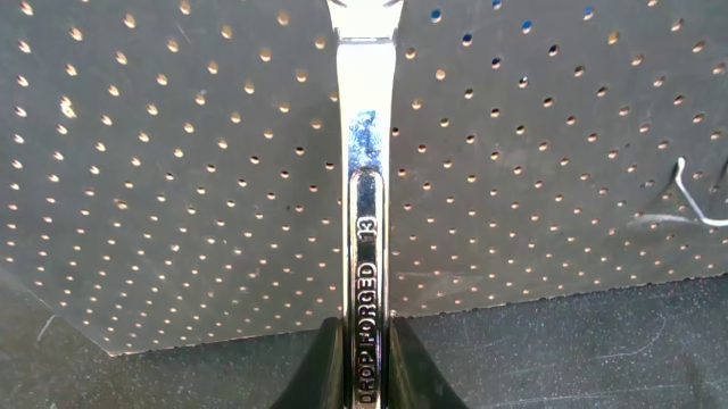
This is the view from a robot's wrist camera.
camera to the spot at (332,101) distance pls
Tell me briefly. The camera depth at the spot at (332,101) is 18.4 cm.
Please give distance of the spot at (303,18) from the spot at (88,157). Answer in a sentence. The estimated distance from the spot at (88,157) to the spot at (303,18) is 14.4 cm.
i need the depth for the spot at (118,268)
Answer in a sentence. From the look of it, the spot at (118,268) is 26.2 cm from the camera.
So how far is the spot at (170,174) from the spot at (332,101)? Answer in a sentence. Measured in 3D, the distance from the spot at (170,174) to the spot at (332,101) is 10.6 cm.
What's the range from the camera to the spot at (275,294)? Tell me briefly. The spot at (275,294) is at a depth of 28.2 cm.
